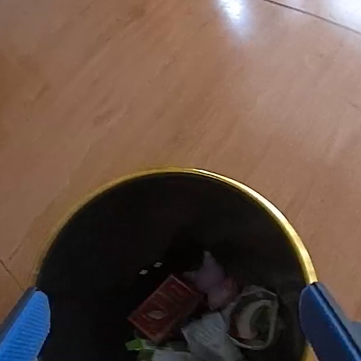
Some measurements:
How far do you reckon the red box @ (166,311) is from the bin @ (82,224), in centimetres? Answer: roughly 18.3 cm
Length of the red box @ (166,311), in centimetres? Answer: roughly 9.0 cm
How much distance separates the camera from the bin @ (82,224), in centimetres? Answer: roughly 32.3 cm
Is the red box @ (166,311) small enough across to fit a 7 cm opening? (yes/no) Answer: yes
How far from the camera would you say the red box @ (166,311) is, in centimetres? Answer: roughly 43.9 cm
